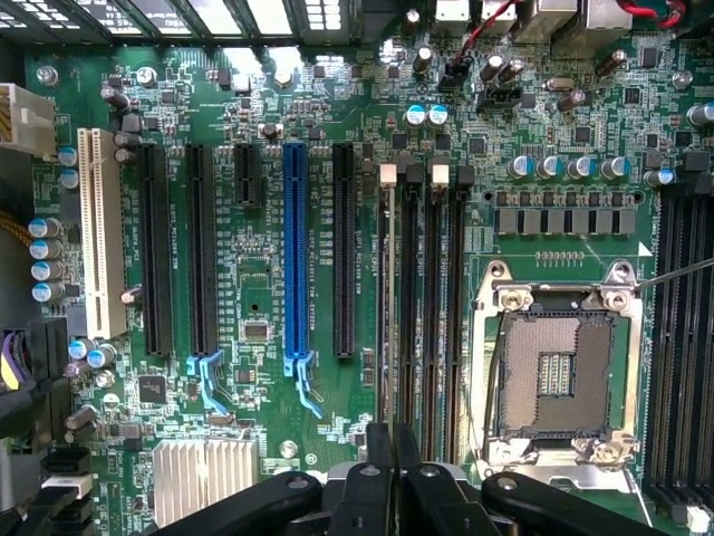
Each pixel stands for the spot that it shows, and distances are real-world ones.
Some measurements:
point-to-point distance the spot at <261, 95>–the spot at <387, 318> ... 11.2 centimeters
depth to the spot at <131, 77> ... 18.7 centimeters
depth reading for the spot at <387, 318> ... 19.6 centimeters
